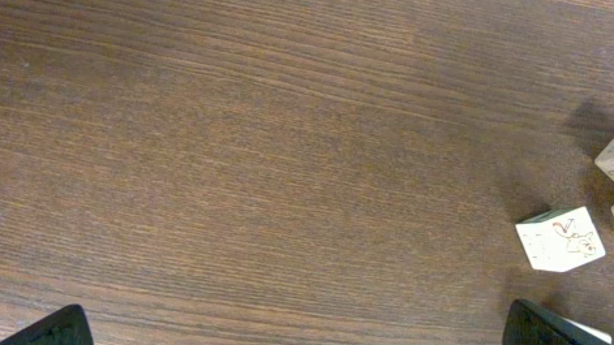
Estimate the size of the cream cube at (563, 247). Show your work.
Real size: about 3.4 cm
Edges: (549, 213), (572, 268)
Apparent size = sqrt((572 - 549)^2 + (268 - 213)^2) = 60 px
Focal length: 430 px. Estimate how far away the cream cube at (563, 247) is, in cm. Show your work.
Distance = focal length * real size / apparent size = 430 * 3.4 / 60 = 24.4 cm
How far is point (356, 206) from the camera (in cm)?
27.1
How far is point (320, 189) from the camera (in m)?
0.272
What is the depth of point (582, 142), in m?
0.285
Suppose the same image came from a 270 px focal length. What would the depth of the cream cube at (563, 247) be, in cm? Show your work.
Distance = focal length * real size / apparent size = 270 * 3.4 / 60 = 15.3 cm
